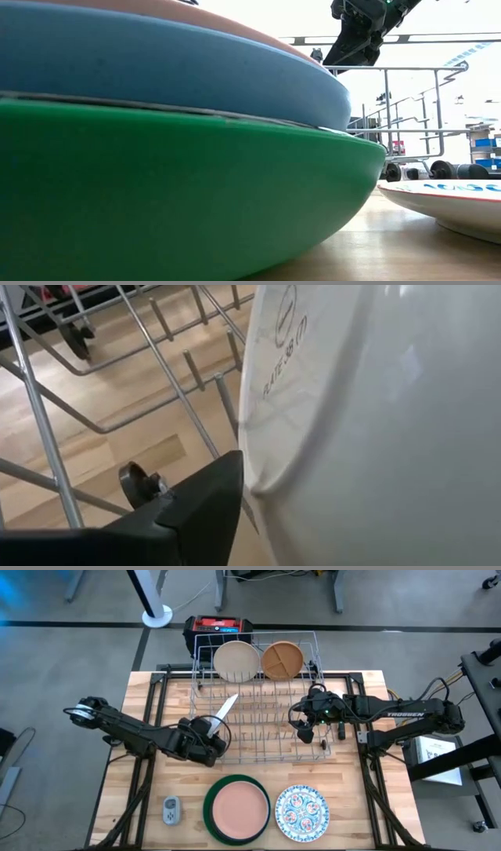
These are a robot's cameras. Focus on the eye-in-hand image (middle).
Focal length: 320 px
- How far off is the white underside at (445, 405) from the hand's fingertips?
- Around 5.8 centimeters, I'd say.
